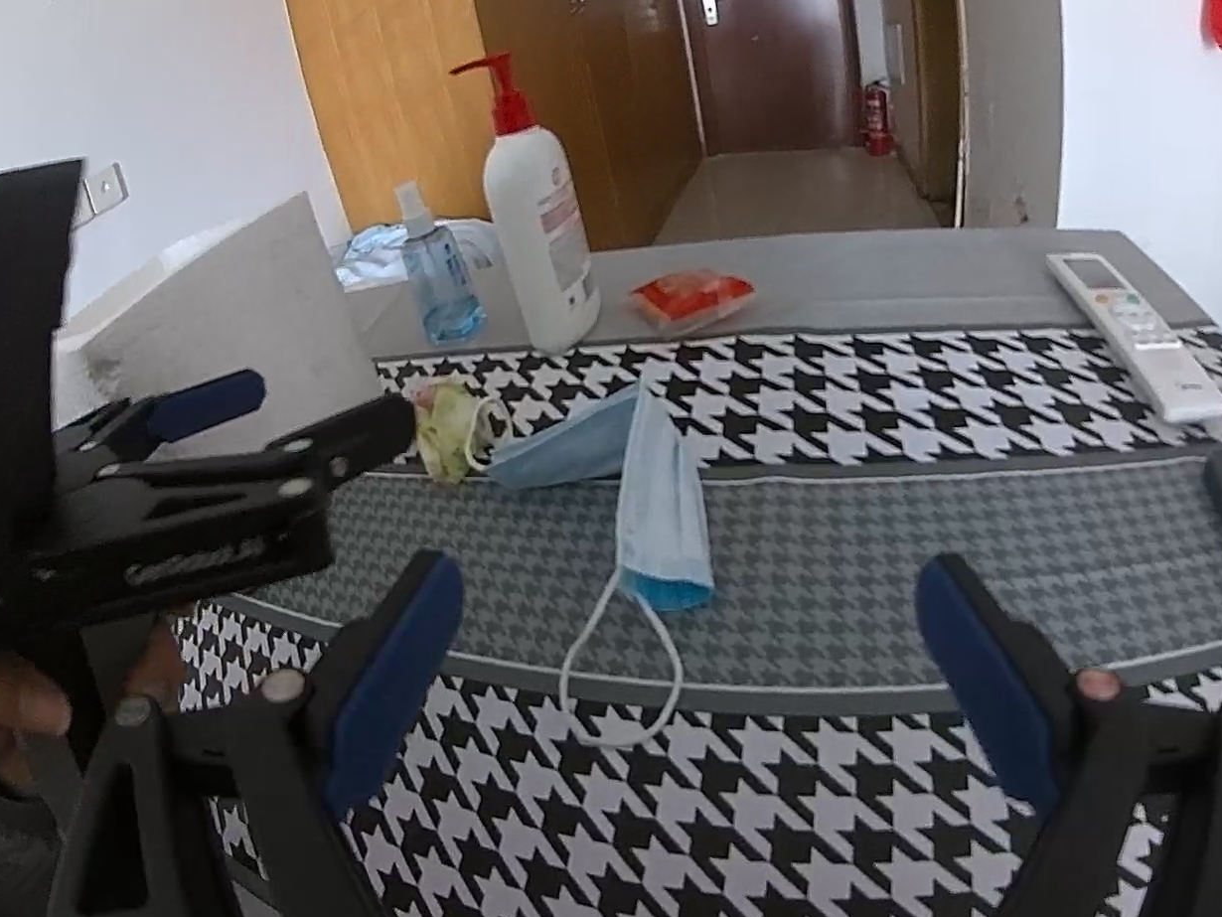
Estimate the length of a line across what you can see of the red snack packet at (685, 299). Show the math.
Physical span ≈ 6.8 cm
Edge pixels: (644, 316), (740, 279)
Span in pixels = √((740 - 644)² + (316 - 279)²) = 103 px
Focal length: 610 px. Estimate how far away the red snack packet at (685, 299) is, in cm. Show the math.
Distance from the camera = focal length · physical span / span in pixels = 610 · 6.8 / 103 = 40.3 cm
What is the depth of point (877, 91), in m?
3.13
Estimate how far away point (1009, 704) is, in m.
0.07
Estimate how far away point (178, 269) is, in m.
0.21
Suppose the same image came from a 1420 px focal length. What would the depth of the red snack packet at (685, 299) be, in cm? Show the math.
Distance from the camera = focal length · physical span / span in pixels = 1420 · 6.8 / 103 = 93.7 cm
